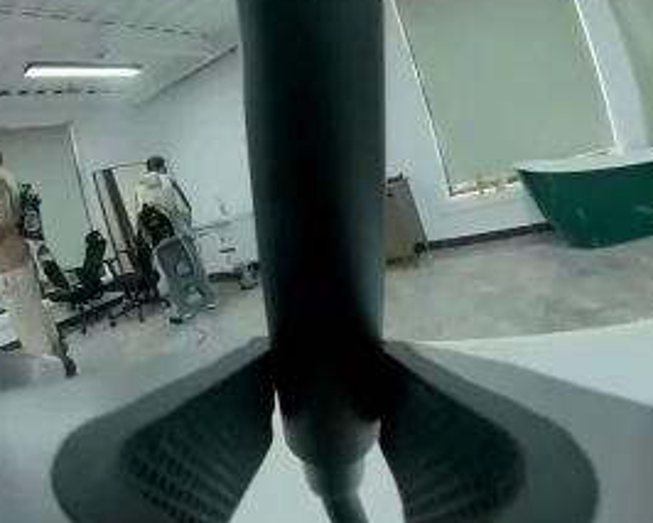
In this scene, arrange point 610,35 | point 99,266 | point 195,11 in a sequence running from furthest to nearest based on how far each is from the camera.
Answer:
point 99,266 > point 195,11 > point 610,35

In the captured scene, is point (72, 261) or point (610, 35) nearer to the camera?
point (610, 35)

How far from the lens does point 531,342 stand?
86.5cm

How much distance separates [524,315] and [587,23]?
2524mm

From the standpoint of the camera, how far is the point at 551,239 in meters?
2.939

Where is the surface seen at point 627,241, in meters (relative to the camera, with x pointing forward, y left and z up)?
(2.325, -2.194, 0.021)

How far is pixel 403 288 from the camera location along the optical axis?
9.944 ft

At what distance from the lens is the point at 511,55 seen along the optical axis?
2789 mm

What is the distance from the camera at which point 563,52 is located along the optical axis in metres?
2.571

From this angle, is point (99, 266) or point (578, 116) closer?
point (578, 116)

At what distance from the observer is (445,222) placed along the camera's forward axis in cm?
361.5

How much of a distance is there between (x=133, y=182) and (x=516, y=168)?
14.975 feet

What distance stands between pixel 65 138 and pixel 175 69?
70.48 inches

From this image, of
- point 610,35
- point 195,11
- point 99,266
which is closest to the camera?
point 610,35

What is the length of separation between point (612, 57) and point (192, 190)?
513.3 centimetres

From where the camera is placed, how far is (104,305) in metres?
4.543

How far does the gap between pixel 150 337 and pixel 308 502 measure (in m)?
3.106

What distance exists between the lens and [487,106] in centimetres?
308.7

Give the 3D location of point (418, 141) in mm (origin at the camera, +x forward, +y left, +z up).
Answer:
(3459, -923, 1159)

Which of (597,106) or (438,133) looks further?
(438,133)

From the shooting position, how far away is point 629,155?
2.309 metres

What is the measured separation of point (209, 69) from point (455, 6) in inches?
121.38

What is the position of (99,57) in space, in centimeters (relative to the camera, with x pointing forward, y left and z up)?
(326.4, 255.8, 210.9)
